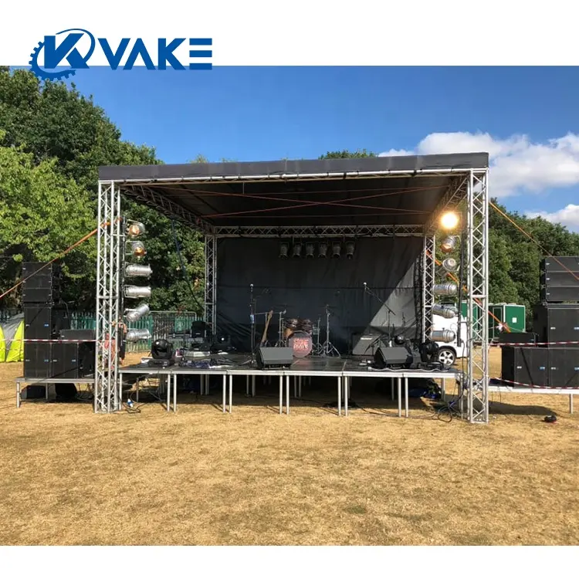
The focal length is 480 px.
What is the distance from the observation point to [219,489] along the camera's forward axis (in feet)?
14.3

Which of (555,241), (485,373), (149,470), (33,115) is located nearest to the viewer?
(149,470)

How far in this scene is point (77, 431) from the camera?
6.45 meters

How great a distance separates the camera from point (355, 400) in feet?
29.4

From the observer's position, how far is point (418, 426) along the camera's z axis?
6.83 meters

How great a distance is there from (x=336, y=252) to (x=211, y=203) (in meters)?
3.45

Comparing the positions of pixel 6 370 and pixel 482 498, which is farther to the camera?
pixel 6 370

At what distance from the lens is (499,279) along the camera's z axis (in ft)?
97.9

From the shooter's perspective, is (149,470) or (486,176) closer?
(149,470)

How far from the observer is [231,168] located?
7355mm

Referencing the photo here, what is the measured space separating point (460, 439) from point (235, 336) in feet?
23.4

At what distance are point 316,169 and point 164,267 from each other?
1687 centimetres

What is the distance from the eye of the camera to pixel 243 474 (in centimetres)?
478

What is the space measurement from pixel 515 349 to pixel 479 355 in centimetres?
51

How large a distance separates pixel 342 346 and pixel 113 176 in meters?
6.69

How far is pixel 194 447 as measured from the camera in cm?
573

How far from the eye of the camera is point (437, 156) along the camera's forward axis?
6926 mm

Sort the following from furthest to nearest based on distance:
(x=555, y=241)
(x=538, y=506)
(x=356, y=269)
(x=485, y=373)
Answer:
(x=555, y=241) > (x=356, y=269) > (x=485, y=373) > (x=538, y=506)

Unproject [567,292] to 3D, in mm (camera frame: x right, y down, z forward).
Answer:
(4080, 51, 6996)

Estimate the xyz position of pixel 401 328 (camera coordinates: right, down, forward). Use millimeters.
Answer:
(2781, 965, 11781)

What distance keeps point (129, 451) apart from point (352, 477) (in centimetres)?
264

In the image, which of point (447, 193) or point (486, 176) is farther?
point (447, 193)

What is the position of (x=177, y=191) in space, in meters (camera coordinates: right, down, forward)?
(-2.07, -1.83, 8.84)
